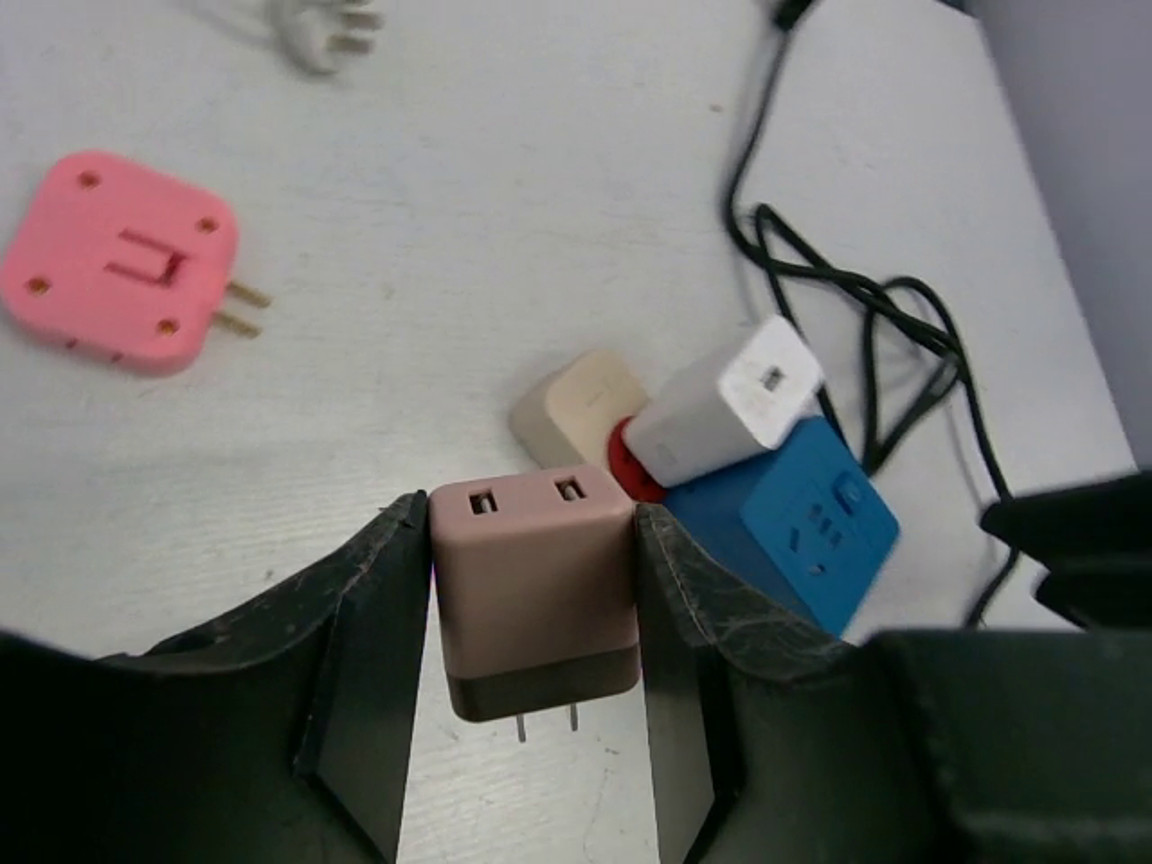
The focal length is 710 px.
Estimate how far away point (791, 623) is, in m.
0.083
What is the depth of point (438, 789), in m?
0.245
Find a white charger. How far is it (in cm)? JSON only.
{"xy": [729, 405], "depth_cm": 23.6}
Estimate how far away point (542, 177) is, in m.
0.341
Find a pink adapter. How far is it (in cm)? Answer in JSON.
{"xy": [121, 252], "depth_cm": 22.4}
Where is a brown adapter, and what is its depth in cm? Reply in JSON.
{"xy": [530, 548], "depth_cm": 13.2}
